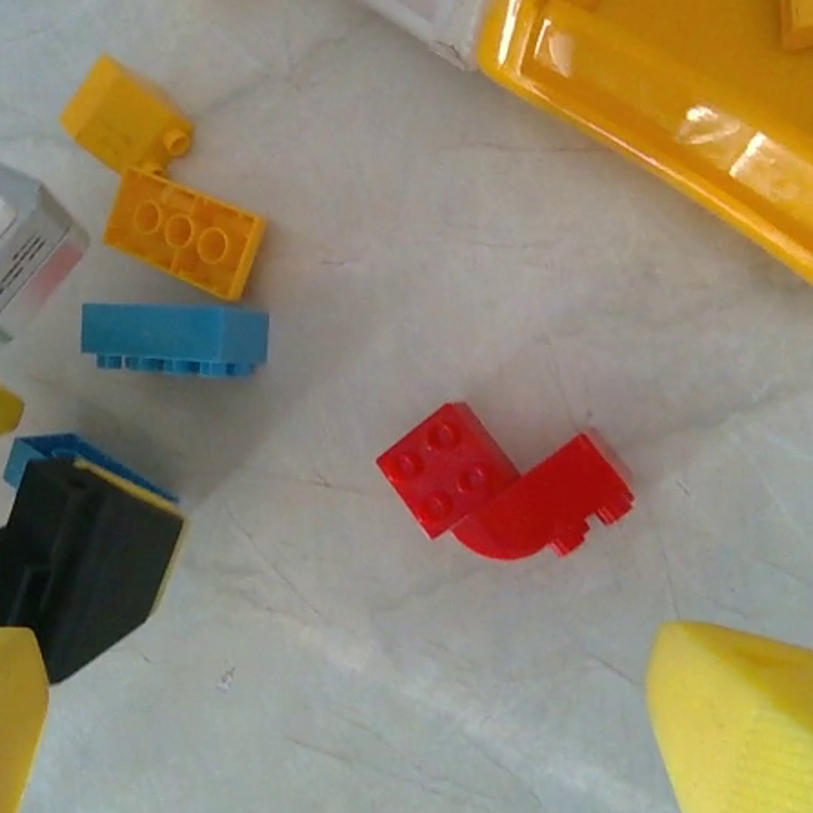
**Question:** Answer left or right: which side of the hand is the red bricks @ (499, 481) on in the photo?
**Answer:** Right

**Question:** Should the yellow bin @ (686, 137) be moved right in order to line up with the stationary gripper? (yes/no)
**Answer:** No

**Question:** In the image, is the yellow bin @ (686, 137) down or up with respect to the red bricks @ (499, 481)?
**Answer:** Up

